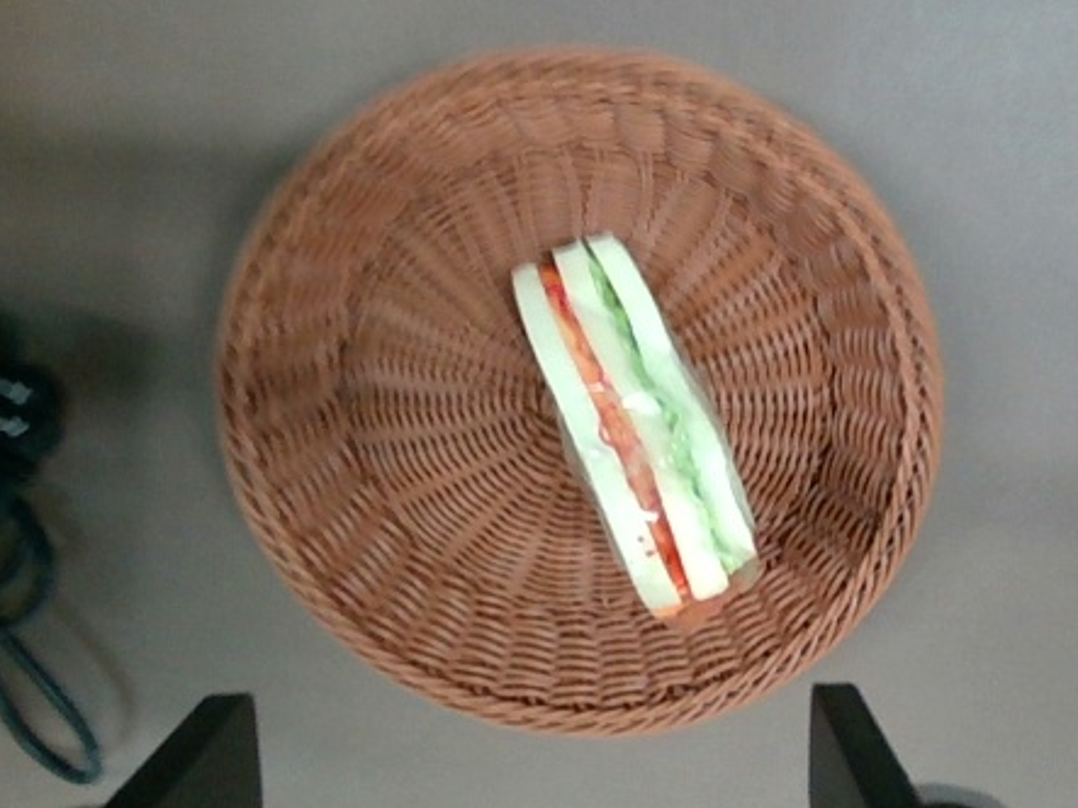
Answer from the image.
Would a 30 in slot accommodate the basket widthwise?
Yes
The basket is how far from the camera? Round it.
17 in
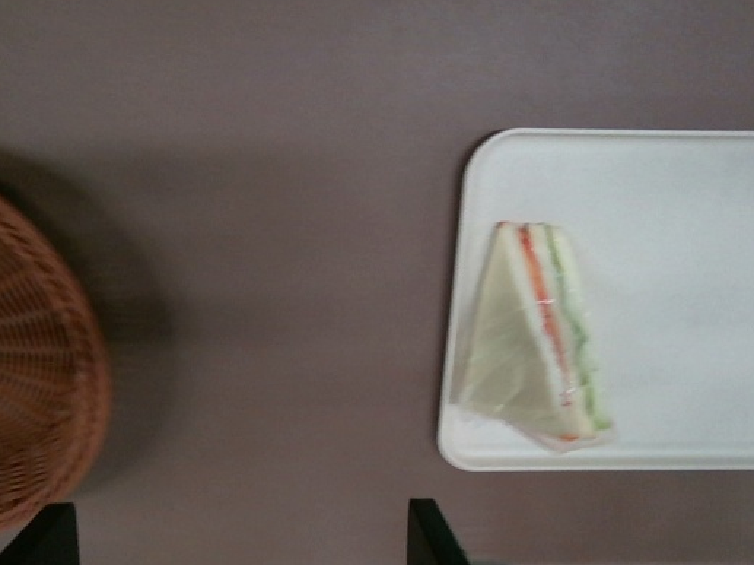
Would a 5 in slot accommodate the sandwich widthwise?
Yes
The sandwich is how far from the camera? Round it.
16 in
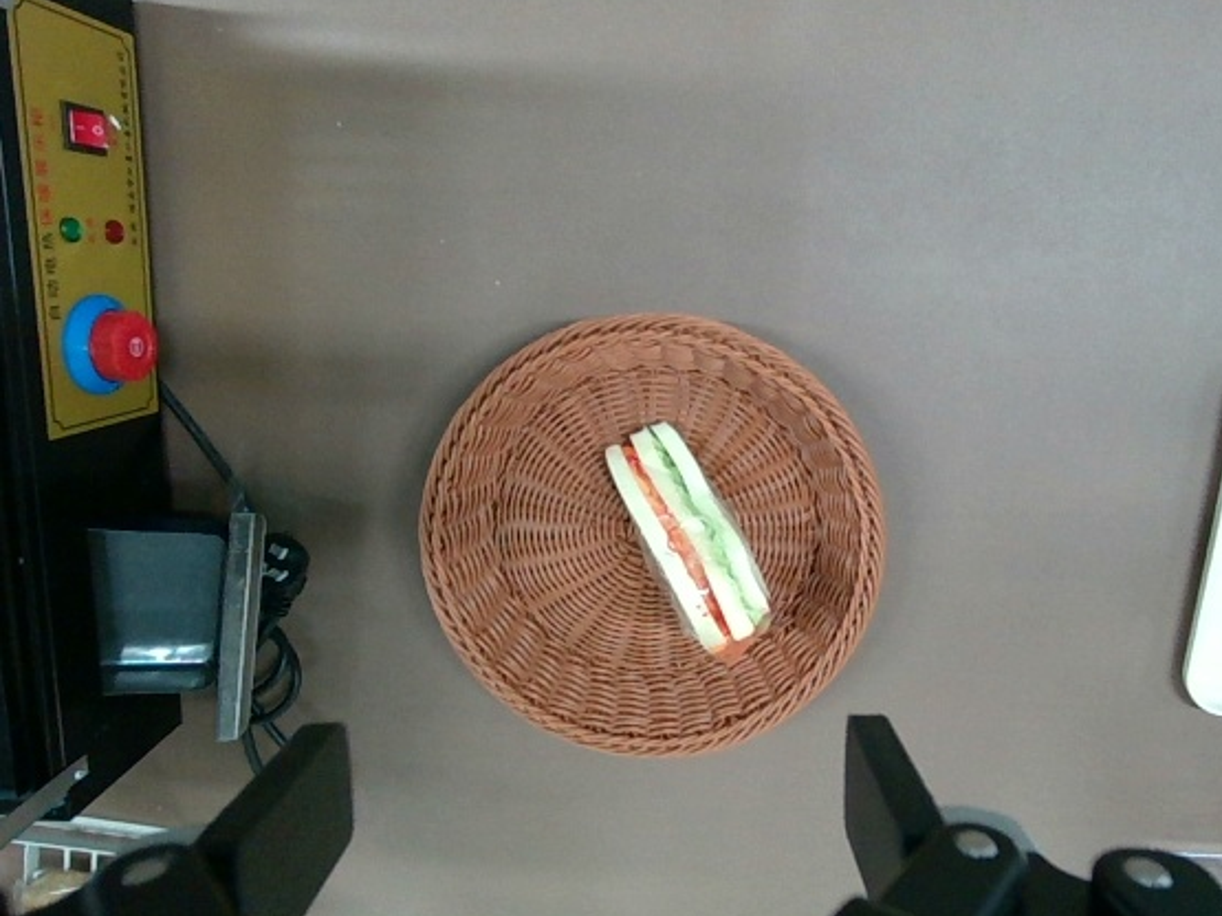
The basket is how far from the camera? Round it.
23 in
